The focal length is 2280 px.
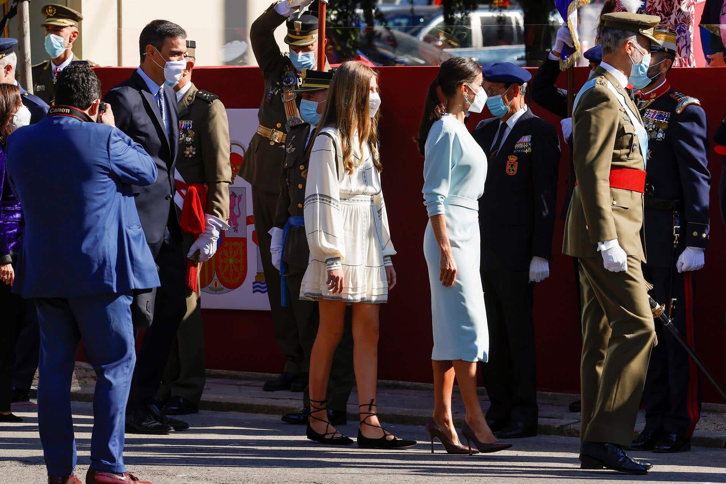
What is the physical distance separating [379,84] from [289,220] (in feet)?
6.94

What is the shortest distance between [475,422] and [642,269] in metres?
1.25

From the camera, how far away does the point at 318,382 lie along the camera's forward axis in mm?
12273

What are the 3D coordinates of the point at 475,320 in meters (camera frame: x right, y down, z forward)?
(0.58, 0.40, 11.75)

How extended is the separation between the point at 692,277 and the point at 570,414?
168cm

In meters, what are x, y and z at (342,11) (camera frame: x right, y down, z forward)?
(-0.33, -3.72, 36.84)

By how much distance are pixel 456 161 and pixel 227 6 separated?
1462 centimetres

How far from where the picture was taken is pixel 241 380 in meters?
16.3

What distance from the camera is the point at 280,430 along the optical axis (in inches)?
523

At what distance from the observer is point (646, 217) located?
1236cm

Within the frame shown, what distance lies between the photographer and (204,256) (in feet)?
44.3

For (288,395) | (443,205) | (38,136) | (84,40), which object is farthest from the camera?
(84,40)

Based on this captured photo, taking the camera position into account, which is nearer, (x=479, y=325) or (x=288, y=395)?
(x=479, y=325)

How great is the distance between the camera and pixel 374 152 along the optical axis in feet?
40.3

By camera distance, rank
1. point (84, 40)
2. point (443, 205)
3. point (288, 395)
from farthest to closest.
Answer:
point (84, 40) → point (288, 395) → point (443, 205)

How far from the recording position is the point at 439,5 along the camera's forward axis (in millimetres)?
34969

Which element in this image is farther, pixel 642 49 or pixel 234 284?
pixel 234 284

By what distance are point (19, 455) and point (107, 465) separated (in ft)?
6.16

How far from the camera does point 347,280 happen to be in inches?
469

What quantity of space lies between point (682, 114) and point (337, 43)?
5.10m

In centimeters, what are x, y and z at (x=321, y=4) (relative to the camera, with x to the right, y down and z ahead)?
(-28, -158, 1523)

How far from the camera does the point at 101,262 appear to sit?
386 inches

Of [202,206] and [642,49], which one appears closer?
[642,49]
